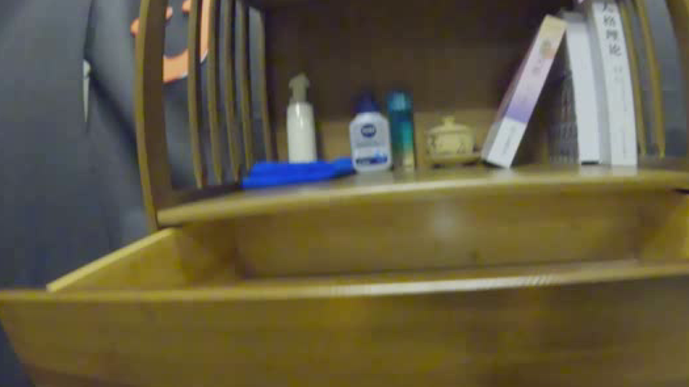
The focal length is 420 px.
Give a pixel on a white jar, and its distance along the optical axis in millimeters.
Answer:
[369, 138], 648 millimeters

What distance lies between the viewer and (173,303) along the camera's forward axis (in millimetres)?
149

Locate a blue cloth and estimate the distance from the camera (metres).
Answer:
[294,173], 0.578 metres

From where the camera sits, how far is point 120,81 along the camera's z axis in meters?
1.105

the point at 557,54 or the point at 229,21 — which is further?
the point at 229,21

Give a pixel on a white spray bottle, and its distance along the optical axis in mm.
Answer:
(299,121), 667 mm

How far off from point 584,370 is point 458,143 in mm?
504

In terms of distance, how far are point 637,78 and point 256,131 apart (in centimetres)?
55.1

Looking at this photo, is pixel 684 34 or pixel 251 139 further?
pixel 251 139

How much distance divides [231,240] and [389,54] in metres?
0.432

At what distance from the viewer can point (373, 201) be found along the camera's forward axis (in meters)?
0.349

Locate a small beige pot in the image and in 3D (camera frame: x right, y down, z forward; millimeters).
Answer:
[450,141], at (148, -89, 590)

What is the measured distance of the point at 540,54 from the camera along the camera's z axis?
458 millimetres

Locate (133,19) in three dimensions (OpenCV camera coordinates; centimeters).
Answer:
(-69.8, -66.7, 110.1)

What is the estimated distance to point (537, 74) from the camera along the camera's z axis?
462 millimetres

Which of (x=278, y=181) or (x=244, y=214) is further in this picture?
(x=278, y=181)

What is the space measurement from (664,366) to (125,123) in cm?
131.3

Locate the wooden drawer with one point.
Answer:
(440,350)

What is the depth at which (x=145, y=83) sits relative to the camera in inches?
14.74

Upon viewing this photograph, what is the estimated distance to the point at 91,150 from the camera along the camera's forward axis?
111.1 centimetres

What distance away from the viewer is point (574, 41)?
0.459 m

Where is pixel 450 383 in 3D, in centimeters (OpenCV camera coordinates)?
(3.5, 7.5, 12.8)
